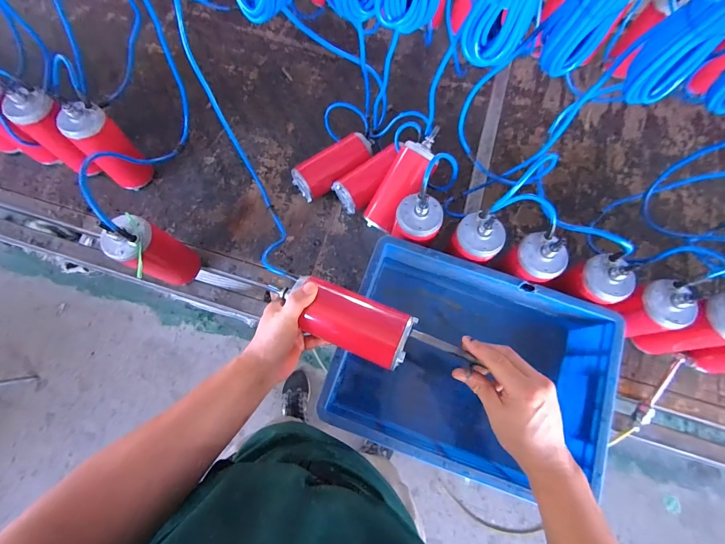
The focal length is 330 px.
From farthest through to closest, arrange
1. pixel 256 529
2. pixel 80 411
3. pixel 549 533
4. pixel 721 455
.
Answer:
pixel 80 411 → pixel 721 455 → pixel 549 533 → pixel 256 529

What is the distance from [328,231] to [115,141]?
0.43 metres

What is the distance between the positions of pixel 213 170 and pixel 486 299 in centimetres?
65.2

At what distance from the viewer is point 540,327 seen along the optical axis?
0.62 meters

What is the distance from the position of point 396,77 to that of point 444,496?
139.7 cm

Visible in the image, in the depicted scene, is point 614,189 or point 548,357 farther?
point 614,189

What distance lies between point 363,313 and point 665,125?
93.1 cm

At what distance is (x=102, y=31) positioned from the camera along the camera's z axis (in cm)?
89.8

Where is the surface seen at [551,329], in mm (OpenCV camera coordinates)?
(348, 106, 614)

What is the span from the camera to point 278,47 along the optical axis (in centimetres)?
89.1

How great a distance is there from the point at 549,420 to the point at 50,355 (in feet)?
5.81

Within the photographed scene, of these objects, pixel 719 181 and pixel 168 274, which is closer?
pixel 168 274

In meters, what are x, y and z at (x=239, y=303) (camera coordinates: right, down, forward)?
(-0.246, 0.063, 0.663)

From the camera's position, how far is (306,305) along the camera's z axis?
1.417 feet

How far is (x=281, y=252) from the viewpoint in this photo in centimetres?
68.8

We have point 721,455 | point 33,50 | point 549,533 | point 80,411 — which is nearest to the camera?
point 549,533

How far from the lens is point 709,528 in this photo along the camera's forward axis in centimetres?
119.8

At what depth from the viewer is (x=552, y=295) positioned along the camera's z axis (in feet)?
1.72

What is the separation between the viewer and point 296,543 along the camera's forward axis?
24.9cm

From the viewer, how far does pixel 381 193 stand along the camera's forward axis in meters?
0.65

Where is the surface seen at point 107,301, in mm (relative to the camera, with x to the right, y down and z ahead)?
(-1104, 127, 1439)

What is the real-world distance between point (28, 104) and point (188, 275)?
1.276 feet
